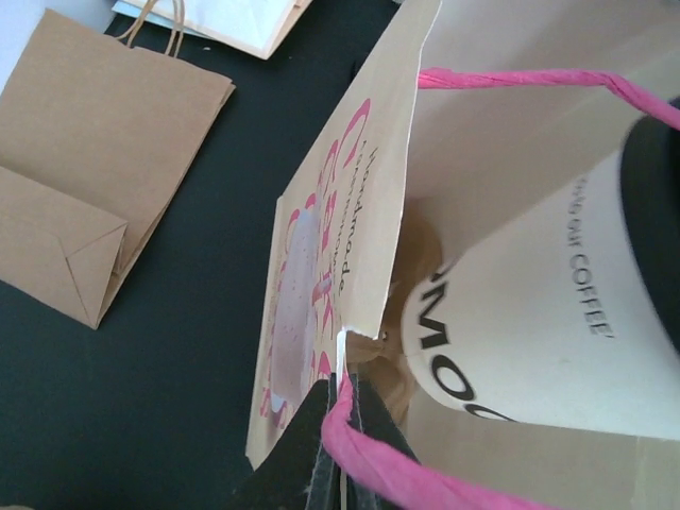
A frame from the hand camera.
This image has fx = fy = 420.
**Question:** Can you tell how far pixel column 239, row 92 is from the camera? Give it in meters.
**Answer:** 0.479 meters

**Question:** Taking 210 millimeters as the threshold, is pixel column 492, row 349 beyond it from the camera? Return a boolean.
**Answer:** false

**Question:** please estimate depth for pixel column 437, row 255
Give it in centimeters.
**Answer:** 28.2 centimeters

